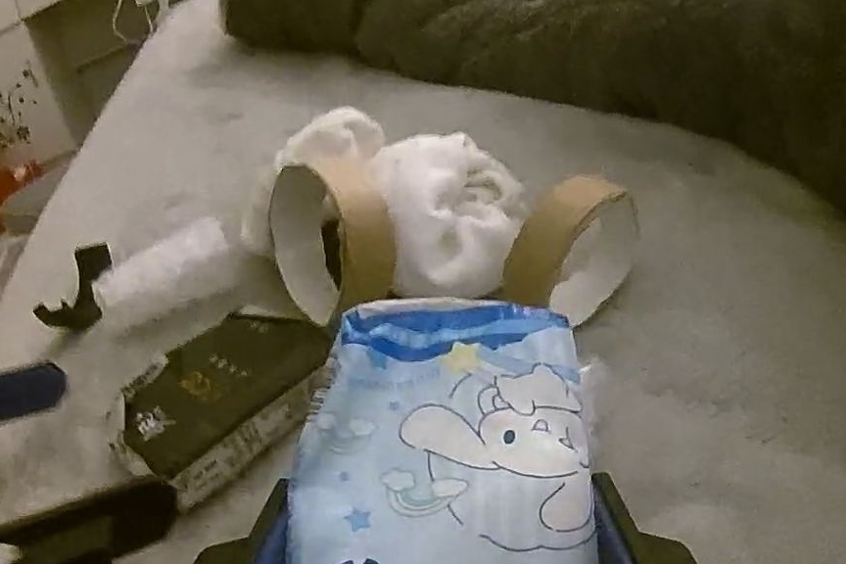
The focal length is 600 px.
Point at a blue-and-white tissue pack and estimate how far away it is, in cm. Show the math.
Location: (445, 454)
Opposite edges: (286, 486), (592, 471)
Size in pixels = √((592 - 286)² + (486 - 471)²) = 306 px
Physical size ≈ 5.8 cm
Distance from the camera = focal length × physical size / size in pixels = 600 × 5.8 / 306 = 11.4 cm
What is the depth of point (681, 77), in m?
0.256
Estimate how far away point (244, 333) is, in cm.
19.9
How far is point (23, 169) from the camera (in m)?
1.380
